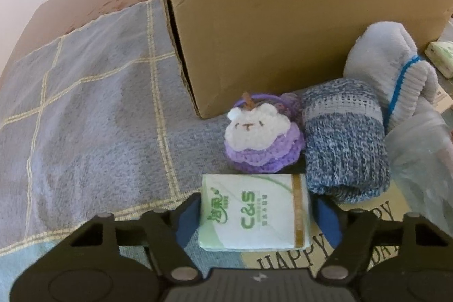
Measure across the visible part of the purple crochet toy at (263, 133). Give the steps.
Real span ≈ 4.6 cm
Endpoints: (225, 134), (302, 133)
Span in the image = √((302 − 225)² + (134 − 133)²) = 77 px
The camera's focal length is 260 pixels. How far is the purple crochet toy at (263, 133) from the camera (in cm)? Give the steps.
Distance = focal length × real span ÷ span in the image = 260 × 4.6 ÷ 77 = 15.5 cm
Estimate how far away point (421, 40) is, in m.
0.217
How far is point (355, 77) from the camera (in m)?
0.175
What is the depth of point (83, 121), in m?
0.187
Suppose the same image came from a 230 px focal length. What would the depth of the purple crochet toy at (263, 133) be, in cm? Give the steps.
Distance = focal length × real span ÷ span in the image = 230 × 4.6 ÷ 77 = 13.7 cm
